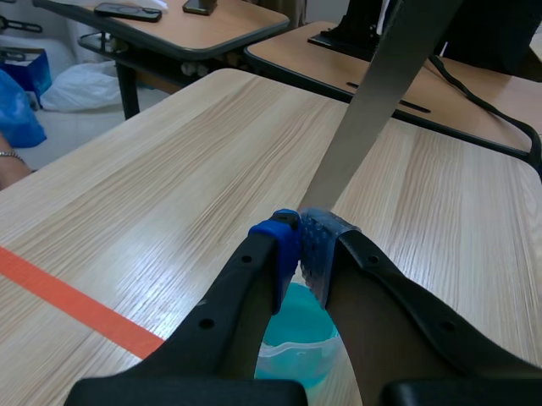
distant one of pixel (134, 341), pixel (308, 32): pixel (308, 32)
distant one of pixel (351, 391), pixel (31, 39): pixel (31, 39)
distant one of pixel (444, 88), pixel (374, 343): pixel (444, 88)
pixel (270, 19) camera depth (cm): 99.0
